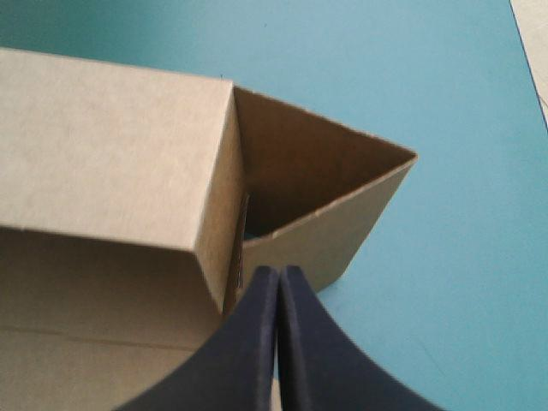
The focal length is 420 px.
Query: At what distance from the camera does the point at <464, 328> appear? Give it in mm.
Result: 361 mm, roughly.
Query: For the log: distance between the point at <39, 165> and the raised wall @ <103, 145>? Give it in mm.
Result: Roughly 22 mm.
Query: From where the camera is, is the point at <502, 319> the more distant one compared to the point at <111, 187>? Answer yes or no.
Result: yes
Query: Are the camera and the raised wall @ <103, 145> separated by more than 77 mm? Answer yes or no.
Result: yes
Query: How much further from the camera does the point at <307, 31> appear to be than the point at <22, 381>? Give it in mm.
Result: Around 214 mm deeper.
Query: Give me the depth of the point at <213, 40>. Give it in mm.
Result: Looks like 472 mm.
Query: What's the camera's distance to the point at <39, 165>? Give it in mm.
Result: I'd say 154 mm.
